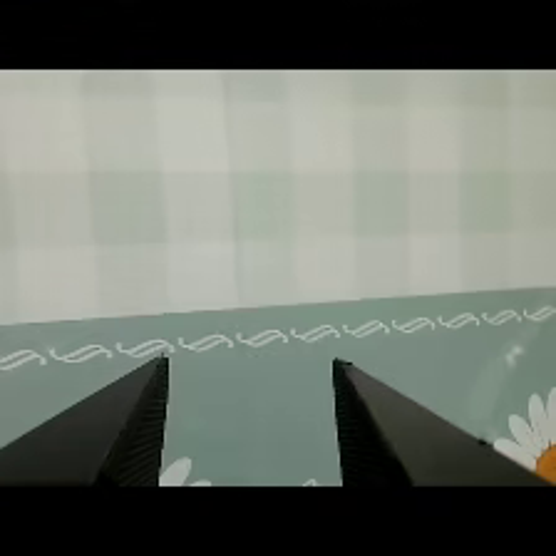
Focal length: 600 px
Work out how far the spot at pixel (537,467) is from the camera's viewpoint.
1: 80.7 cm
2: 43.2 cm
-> 2
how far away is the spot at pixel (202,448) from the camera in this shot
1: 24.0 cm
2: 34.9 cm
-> 2
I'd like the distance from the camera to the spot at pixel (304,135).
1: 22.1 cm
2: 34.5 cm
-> 2
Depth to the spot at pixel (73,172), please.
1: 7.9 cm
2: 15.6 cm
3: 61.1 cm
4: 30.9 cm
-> 4
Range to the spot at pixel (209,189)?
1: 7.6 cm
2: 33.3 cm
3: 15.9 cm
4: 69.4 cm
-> 2
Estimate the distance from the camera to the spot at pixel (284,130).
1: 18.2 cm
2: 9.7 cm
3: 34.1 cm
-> 3
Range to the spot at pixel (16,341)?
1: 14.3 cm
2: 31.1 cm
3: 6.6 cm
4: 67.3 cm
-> 2
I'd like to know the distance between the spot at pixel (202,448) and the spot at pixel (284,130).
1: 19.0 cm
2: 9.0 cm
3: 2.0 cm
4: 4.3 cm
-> 1
